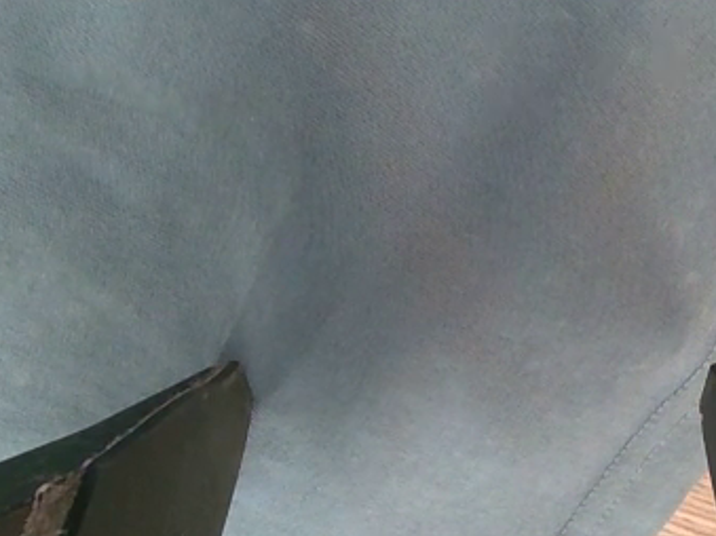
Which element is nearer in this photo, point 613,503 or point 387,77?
point 387,77

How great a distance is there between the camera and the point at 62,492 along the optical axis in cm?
9.3

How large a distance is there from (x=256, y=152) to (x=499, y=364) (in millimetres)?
63

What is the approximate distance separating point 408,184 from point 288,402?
0.160ft

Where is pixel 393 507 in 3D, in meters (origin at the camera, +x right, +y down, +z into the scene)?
(0.008, 0.051, 0.177)

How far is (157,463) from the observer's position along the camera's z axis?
117 millimetres

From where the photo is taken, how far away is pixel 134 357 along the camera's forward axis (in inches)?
6.06

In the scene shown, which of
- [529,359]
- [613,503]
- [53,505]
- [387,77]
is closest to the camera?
[53,505]

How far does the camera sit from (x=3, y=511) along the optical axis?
84 mm

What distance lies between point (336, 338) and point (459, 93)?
5.1 cm

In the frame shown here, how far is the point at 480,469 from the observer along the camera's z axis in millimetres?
176

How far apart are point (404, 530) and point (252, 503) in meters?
0.034

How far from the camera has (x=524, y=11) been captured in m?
0.137

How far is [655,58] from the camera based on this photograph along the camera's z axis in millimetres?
143

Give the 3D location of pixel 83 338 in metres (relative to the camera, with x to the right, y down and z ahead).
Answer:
(-0.047, 0.012, 0.151)

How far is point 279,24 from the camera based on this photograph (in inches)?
5.29

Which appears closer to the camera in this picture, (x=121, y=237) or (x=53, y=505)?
(x=53, y=505)

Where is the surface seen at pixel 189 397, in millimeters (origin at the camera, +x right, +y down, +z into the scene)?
(-25, 20, 129)

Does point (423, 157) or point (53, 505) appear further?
point (423, 157)

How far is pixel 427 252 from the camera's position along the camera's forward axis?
0.500ft

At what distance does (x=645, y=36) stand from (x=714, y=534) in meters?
0.125

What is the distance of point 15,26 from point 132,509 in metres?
0.073

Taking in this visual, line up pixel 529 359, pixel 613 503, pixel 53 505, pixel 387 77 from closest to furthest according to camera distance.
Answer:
pixel 53 505 → pixel 387 77 → pixel 529 359 → pixel 613 503
